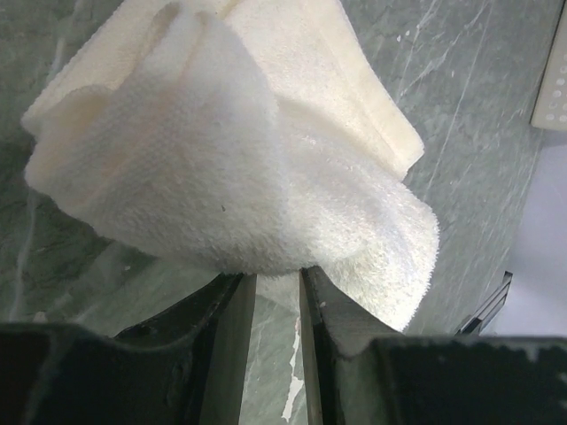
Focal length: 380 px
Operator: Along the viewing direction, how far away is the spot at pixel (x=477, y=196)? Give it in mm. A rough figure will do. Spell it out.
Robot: four hundred forty-two millimetres
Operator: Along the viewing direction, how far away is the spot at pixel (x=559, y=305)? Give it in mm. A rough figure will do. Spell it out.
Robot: seven hundred six millimetres
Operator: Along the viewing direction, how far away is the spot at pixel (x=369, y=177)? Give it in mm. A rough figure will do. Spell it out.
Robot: one hundred thirty-nine millimetres
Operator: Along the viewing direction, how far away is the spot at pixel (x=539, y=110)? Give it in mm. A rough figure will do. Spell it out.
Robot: five hundred nine millimetres
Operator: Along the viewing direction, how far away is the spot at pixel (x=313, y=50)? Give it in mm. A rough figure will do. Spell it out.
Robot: one hundred sixty-three millimetres
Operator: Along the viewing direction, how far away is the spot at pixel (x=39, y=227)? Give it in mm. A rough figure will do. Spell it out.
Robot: one hundred twenty-one millimetres
